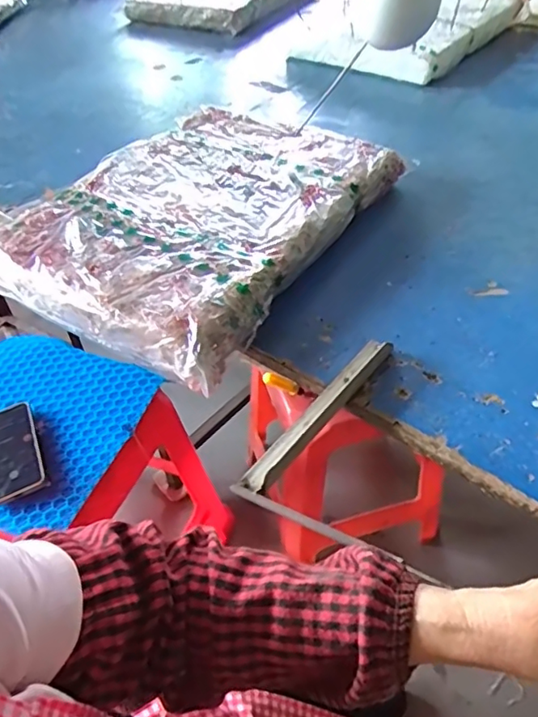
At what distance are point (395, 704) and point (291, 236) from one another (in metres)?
0.811

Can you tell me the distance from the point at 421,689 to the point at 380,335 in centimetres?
76.7

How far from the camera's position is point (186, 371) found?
559mm

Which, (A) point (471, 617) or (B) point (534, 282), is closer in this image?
(A) point (471, 617)

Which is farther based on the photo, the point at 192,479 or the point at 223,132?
the point at 192,479

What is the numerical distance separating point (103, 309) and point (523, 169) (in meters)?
0.676

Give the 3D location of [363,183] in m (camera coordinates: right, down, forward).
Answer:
(0.130, -0.241, 0.775)

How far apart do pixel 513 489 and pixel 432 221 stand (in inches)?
17.37

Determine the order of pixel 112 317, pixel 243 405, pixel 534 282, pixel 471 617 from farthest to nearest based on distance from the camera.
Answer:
pixel 243 405 → pixel 534 282 → pixel 112 317 → pixel 471 617

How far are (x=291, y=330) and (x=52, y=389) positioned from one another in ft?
1.531

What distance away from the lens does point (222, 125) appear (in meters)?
0.923

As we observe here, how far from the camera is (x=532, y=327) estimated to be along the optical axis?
0.637m

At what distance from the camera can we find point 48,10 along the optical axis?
2.044m

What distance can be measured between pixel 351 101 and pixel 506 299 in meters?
0.642

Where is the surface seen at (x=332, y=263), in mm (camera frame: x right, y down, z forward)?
(83, -124, 738)

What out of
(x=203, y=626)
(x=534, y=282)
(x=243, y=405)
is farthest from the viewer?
(x=243, y=405)

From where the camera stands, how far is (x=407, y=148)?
3.006 ft

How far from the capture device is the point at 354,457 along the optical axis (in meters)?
1.330

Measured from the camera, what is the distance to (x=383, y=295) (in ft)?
2.245

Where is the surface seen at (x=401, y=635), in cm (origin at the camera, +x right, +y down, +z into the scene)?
(6.6, 13.8, 27.7)

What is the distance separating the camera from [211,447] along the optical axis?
53.49 inches

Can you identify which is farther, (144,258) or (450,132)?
(450,132)

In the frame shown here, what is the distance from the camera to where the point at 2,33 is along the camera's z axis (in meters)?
1.812
